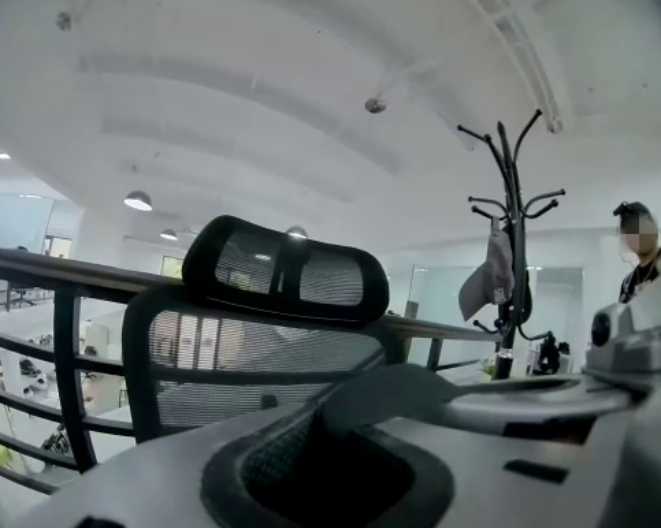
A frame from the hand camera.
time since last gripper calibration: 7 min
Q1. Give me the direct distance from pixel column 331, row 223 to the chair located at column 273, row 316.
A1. 4.92 m

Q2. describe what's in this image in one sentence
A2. A wide-angle view of a bright white office from behind some grey equipment, with a dark railing, furniture, ceiling lamps and someone at the right edge.

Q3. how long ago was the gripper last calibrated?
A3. The gripper was last calibrated 7 minutes ago.

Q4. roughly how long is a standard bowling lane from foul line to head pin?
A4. It's about 18.3 metres, or 60 feet.

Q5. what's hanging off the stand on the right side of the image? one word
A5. Cap.

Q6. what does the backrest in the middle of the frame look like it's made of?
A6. It looks like black mesh stretched over a dark plastic frame.

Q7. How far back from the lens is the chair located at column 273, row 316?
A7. 0.34 m

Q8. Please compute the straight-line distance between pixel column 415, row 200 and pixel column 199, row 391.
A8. 3.68 m

